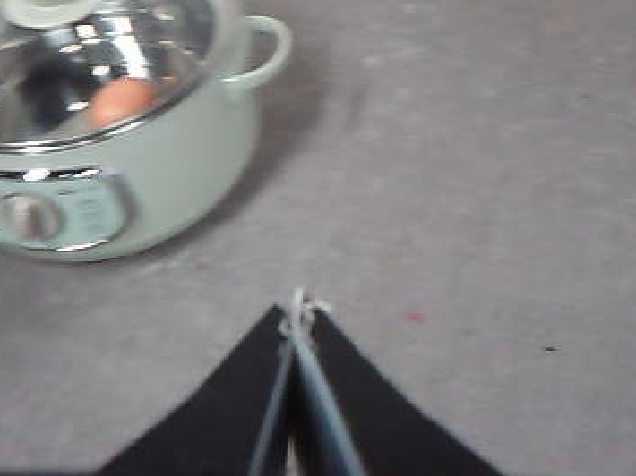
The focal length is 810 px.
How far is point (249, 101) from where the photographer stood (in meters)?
0.57

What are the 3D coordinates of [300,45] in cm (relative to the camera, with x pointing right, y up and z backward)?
(-1.6, 17.5, -72.1)

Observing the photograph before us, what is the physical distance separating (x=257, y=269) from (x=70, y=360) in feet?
0.46

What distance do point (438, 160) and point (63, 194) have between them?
286 mm

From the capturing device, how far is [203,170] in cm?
55.0

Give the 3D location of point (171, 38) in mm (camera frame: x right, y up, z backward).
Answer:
(-114, 154, -612)

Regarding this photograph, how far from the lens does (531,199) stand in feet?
1.97

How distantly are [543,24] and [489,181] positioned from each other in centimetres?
19.4

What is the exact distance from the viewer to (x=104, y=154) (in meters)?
0.49

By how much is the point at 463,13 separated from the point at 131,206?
1.238 feet

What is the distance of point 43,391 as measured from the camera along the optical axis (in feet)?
1.76

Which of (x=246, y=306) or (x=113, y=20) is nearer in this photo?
(x=246, y=306)

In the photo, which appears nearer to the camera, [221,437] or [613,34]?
[221,437]

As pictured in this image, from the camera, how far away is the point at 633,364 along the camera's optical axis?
0.52m

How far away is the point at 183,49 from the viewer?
24.05 inches

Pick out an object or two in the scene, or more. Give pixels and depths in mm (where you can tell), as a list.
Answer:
- pot (171, 170): 525 mm
- lid (74, 34)

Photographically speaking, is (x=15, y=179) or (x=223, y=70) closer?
(x=15, y=179)

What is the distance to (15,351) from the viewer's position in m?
0.55
